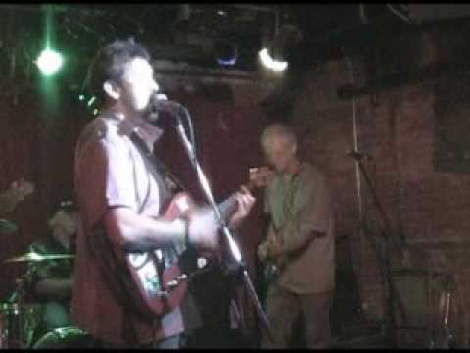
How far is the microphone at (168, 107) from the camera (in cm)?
258.2
